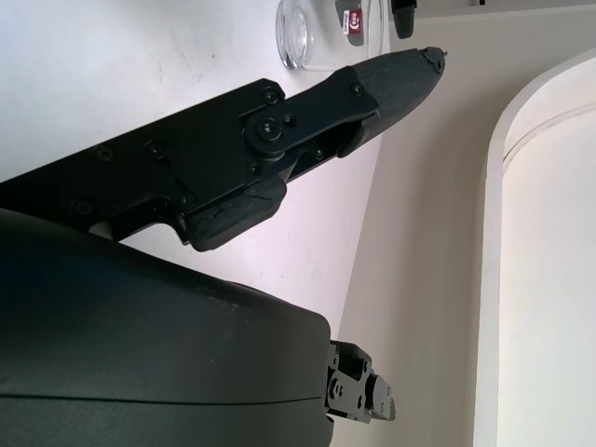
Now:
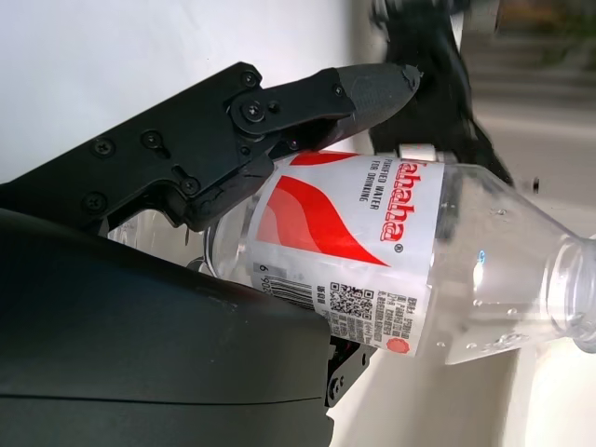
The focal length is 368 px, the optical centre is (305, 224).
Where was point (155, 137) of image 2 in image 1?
on the gripper
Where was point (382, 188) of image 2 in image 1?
out of view
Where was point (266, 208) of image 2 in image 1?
out of view
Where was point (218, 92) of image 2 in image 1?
on the gripper
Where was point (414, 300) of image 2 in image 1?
out of view
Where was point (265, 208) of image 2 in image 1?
out of view
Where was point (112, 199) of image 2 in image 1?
on the gripper
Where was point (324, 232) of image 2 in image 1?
out of view
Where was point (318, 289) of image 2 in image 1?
out of view
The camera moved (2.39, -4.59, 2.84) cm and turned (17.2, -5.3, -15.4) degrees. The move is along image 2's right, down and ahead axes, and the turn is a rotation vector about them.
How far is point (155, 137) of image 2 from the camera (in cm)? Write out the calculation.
Same point in image 1: it moves with the camera, so can't triangulate
Depth ≈ 7.5 cm
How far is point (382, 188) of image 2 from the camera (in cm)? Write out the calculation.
Same point in image 1: out of view, so can't triangulate
Depth ≈ 9.3 cm
